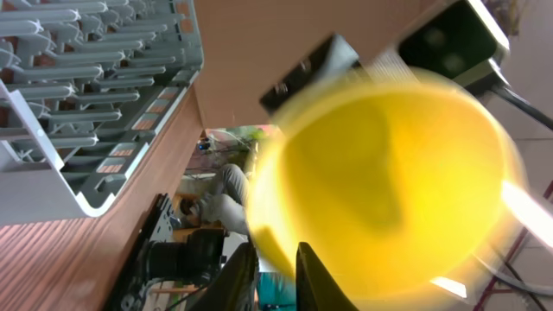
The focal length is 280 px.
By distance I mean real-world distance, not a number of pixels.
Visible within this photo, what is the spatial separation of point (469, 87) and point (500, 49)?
1.00 inches

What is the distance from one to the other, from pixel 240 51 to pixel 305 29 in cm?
19.3

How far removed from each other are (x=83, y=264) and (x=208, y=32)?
0.65 metres

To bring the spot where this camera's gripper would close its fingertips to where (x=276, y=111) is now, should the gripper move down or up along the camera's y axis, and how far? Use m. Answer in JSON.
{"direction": "up", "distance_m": 0.065}

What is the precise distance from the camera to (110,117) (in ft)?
1.08

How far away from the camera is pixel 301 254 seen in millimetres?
80

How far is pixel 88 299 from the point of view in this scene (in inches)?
15.07

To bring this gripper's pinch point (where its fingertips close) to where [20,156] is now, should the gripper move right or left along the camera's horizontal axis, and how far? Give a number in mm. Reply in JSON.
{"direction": "left", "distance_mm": 204}

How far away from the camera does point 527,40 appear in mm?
2287

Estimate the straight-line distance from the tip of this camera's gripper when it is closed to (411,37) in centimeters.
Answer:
16.0

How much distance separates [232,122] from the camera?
3.062 ft

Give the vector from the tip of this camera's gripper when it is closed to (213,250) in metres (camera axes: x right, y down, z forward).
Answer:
(-0.106, 0.126, 0.377)

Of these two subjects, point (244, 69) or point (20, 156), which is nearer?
point (20, 156)

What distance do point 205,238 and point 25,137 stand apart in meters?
0.33

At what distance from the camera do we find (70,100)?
353mm

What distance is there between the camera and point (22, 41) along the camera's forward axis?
0.29 meters

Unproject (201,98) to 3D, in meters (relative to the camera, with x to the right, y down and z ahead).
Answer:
(-0.241, -0.186, 0.896)

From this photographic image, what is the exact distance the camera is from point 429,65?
0.18m

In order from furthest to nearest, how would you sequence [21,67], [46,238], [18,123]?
[46,238]
[21,67]
[18,123]

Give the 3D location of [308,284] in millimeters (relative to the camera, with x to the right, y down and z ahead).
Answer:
(7, 30, 66)

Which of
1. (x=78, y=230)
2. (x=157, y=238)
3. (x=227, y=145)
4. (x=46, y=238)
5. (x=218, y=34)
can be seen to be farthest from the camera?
(x=227, y=145)

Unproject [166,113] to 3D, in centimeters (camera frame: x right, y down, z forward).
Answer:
(-17.5, -6.7, 44.2)

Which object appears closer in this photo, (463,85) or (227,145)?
(463,85)

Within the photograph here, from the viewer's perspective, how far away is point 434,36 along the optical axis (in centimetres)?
16.9

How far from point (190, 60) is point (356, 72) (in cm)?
50.6

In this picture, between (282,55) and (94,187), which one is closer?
(94,187)

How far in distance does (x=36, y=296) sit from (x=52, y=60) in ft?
0.88
